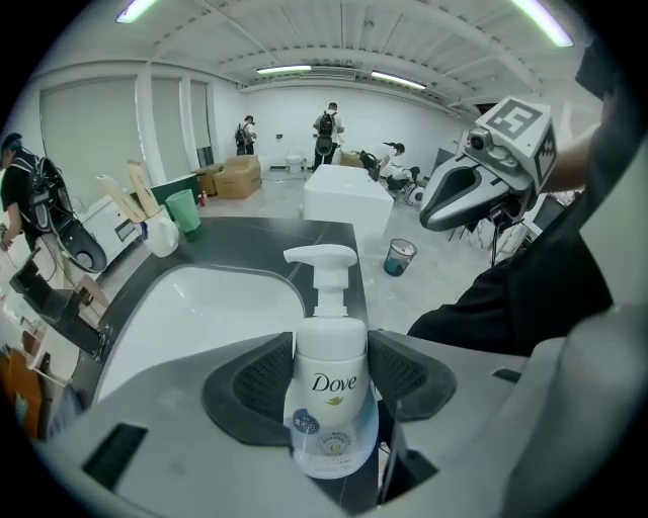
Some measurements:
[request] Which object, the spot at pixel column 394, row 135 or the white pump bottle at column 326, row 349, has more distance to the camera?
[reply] The spot at pixel column 394, row 135, I'd say.
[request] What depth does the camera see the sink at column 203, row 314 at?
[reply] That's 0.23 m.
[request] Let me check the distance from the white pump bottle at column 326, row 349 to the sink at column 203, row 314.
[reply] Roughly 0.28 m.
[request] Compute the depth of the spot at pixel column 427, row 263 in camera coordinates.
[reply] About 1.44 m from the camera.
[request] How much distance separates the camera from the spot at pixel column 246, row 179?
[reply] 2.34 m, roughly.
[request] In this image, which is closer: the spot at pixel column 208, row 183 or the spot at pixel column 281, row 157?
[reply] The closer one is the spot at pixel column 208, row 183.
